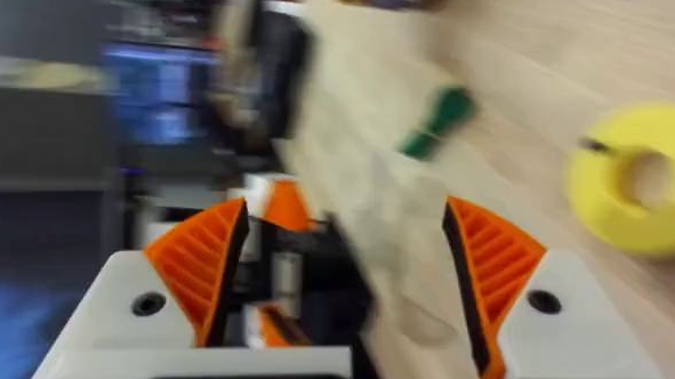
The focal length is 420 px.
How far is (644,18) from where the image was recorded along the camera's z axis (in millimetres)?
261

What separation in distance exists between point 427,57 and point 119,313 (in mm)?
409

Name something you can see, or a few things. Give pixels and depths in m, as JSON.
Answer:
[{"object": "vegetable", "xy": [439, 122], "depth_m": 0.416}]

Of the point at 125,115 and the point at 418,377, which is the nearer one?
the point at 418,377

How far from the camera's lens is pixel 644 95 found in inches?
10.24

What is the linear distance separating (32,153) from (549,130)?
3.40 metres

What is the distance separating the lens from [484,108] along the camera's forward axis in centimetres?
38.4

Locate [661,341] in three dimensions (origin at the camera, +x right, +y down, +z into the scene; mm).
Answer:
(193, 91, 250)

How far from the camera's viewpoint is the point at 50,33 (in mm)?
2831

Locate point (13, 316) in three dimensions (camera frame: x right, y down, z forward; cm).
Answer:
(-172.9, 68.0, 221.6)

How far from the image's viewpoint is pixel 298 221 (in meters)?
0.35

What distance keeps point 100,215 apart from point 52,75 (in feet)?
3.34

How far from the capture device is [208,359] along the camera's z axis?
0.14 metres

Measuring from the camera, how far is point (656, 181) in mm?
250

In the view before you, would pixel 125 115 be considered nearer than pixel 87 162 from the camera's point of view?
Yes

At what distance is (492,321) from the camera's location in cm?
16.7

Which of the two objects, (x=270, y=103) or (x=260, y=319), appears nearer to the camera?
(x=260, y=319)

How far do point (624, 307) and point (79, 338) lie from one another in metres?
0.30
